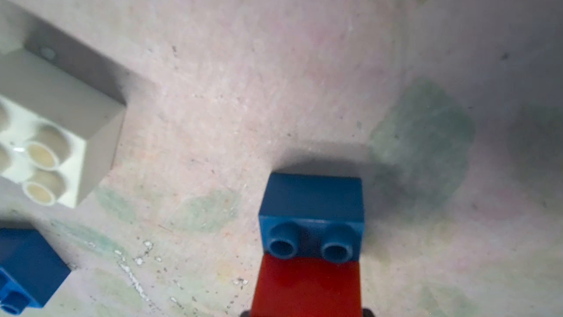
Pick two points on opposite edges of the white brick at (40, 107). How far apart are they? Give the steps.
Actual size ~ 3.6 cm
Edges: (8, 180), (58, 67)
Size in the image = sqrt((58 - 8)**2 + (180 - 67)**2) = 124 px
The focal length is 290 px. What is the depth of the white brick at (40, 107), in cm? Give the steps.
Distance from the camera = focal length * actual size / size in the image = 290 * 3.6 / 124 = 8.4 cm
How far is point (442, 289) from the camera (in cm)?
13.0
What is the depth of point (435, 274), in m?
0.125
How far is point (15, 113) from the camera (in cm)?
7.8
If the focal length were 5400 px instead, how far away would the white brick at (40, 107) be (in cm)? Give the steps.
Distance from the camera = focal length * actual size / size in the image = 5400 * 3.6 / 124 = 156.8 cm
